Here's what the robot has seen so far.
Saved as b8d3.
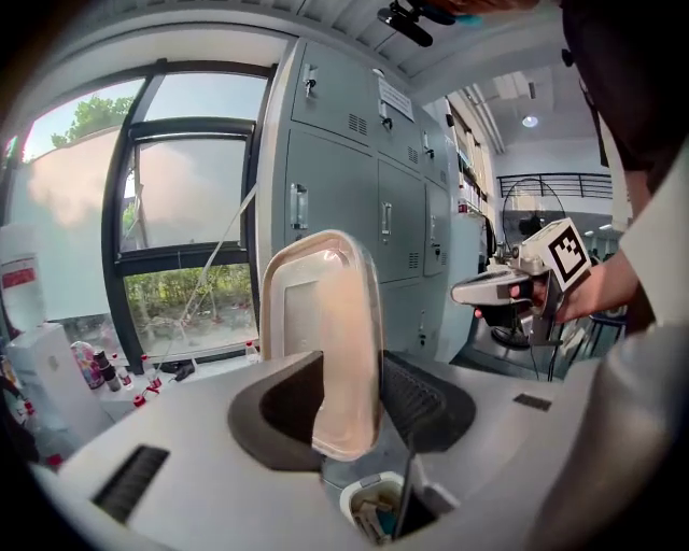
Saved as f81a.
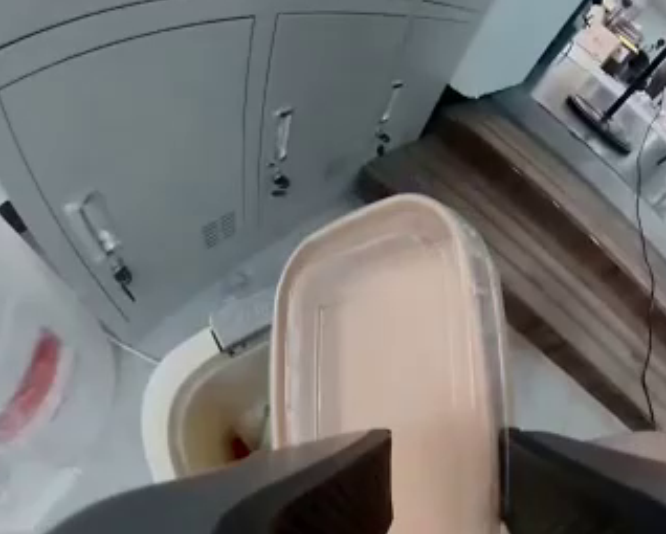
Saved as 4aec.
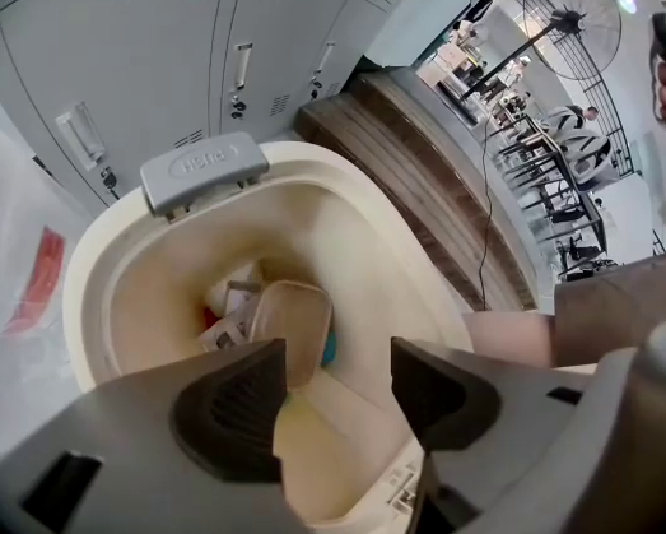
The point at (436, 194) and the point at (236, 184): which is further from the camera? The point at (436, 194).
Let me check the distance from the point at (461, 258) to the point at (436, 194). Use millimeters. Roughly 303 millimeters.
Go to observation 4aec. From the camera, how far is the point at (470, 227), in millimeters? Roughly 837 millimeters.
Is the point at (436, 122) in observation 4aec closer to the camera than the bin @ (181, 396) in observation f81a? No.
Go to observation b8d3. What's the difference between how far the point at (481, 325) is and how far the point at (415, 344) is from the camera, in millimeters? Roughly 713 millimeters.
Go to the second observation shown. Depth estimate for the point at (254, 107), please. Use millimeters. Roughly 435 millimeters.
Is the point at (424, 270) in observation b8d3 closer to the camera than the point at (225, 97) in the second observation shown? No.
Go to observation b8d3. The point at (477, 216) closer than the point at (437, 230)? No.
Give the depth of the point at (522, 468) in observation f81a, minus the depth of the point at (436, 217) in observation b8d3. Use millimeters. -644 millimeters.
